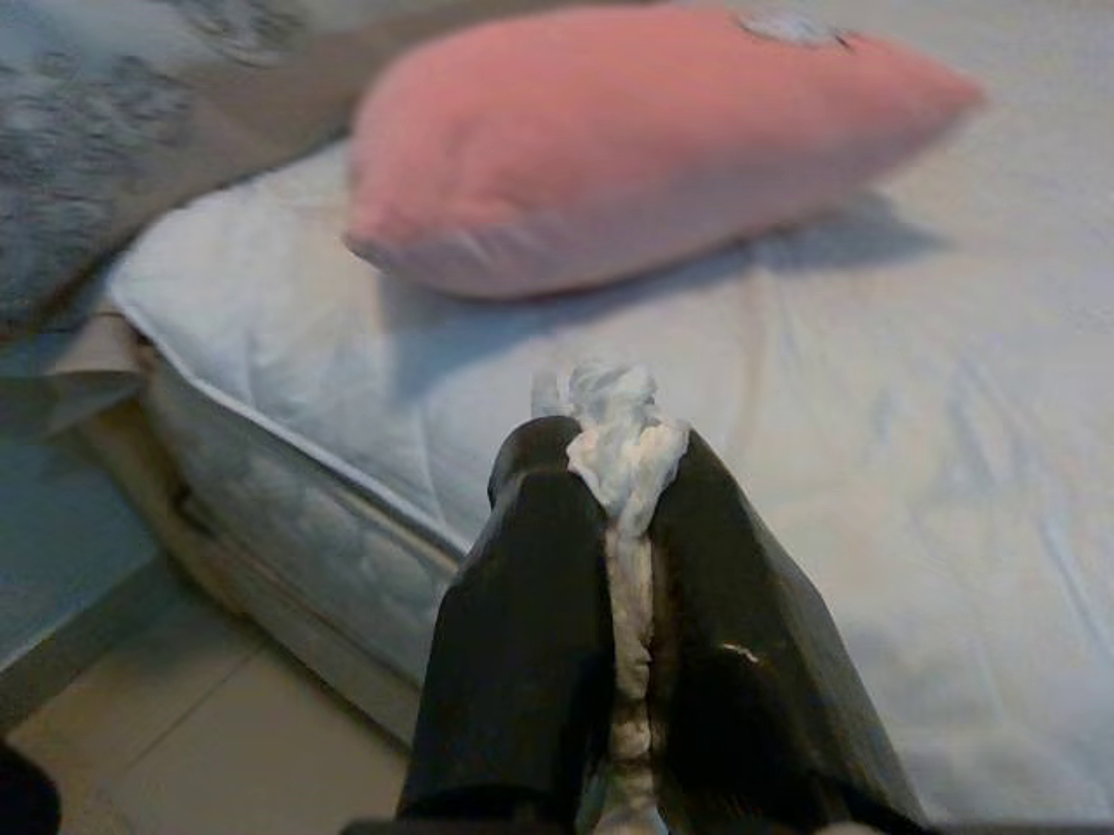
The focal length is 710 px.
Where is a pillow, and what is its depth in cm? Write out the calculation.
Position in the image: (646, 129)
Edges: (351, 184), (979, 85)
Span in pixels = √((979 - 351)² + (184 - 85)²) = 636 px
Physical span ≈ 38.5 cm
Depth = focal length · physical span / span in pixels = 710 · 38.5 / 636 = 43.0 cm
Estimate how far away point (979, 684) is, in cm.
31.2
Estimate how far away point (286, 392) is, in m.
0.51
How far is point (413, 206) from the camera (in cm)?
40.2
